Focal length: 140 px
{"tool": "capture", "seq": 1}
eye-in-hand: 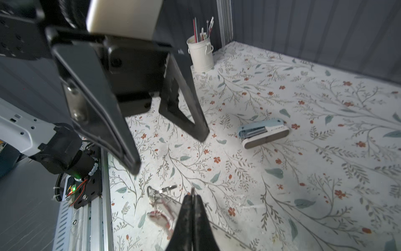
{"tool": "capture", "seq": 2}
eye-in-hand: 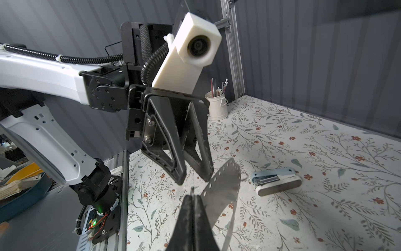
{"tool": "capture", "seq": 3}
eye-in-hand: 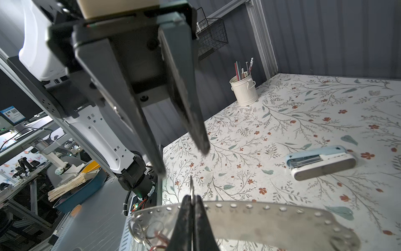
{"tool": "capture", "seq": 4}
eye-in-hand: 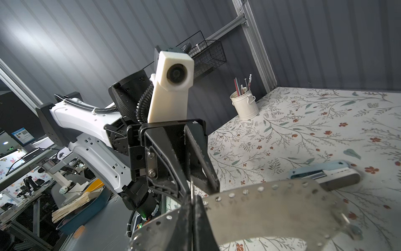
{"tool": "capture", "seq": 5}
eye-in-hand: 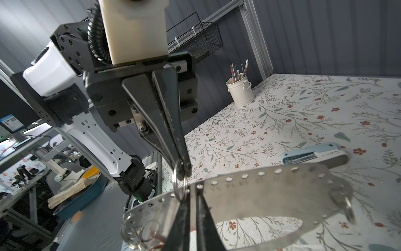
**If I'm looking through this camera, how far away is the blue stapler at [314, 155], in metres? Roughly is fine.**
0.29 m.

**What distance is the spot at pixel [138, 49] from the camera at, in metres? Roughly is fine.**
0.12 m.

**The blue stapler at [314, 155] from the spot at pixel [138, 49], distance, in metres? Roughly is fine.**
0.36 m.

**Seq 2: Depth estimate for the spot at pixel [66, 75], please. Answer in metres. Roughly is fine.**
0.23 m.

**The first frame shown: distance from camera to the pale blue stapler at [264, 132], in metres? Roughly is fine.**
0.32 m.

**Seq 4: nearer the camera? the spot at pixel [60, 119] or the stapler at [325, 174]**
The stapler at [325, 174].

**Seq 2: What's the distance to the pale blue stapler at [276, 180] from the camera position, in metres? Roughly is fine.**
0.34 m.

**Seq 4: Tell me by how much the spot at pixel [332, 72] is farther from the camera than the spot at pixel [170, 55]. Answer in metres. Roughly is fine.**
0.37 m.

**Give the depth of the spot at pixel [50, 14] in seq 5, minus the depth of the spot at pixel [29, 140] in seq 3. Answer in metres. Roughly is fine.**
-0.11 m.

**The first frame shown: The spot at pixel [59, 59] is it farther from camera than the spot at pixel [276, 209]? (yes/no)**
No.

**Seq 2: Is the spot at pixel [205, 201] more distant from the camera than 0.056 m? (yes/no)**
Yes.

